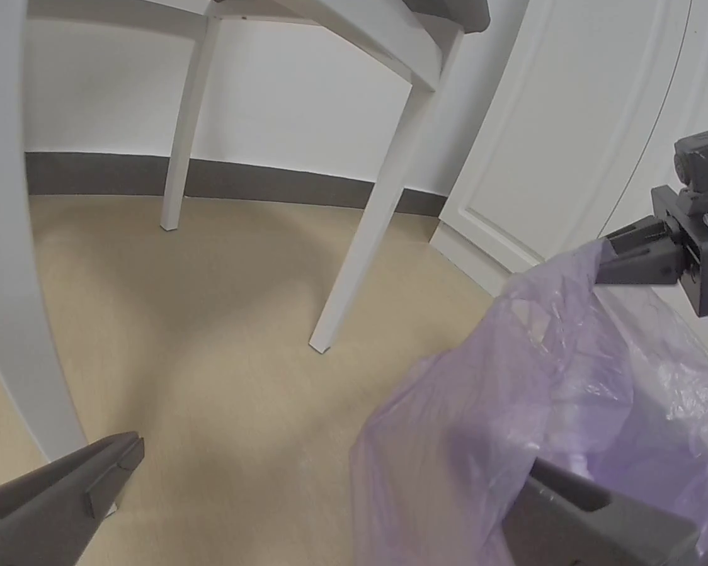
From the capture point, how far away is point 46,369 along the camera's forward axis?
88 mm

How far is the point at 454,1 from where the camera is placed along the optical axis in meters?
0.201

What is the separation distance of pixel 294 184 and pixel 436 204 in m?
0.631

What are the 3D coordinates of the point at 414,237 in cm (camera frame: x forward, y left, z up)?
(101.2, -18.9, 14.0)

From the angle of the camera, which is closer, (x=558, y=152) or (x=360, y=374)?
(x=360, y=374)

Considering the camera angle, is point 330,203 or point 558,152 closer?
point 558,152

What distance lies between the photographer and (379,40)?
16.3 centimetres

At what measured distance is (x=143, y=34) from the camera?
427mm

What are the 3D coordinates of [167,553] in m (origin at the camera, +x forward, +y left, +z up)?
(0.189, 0.137, -0.223)

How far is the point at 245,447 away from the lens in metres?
0.300

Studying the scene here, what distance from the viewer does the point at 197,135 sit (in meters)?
0.616

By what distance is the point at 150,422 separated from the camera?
0.270 m

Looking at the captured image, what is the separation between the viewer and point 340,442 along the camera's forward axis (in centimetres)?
35.2

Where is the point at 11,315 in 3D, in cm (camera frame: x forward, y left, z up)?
(6.8, 10.6, -1.1)

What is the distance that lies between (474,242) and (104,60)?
94.9 cm

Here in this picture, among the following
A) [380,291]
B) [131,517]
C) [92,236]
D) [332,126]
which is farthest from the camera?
[332,126]

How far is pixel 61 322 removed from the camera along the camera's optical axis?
0.298 m

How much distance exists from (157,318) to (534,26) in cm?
104.6

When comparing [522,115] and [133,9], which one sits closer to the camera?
[133,9]

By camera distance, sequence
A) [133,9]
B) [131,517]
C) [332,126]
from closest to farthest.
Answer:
[131,517], [133,9], [332,126]

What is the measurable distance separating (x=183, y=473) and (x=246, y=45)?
2.452 feet

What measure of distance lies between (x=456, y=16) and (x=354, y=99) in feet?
2.054

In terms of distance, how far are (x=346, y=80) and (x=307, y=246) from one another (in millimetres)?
443
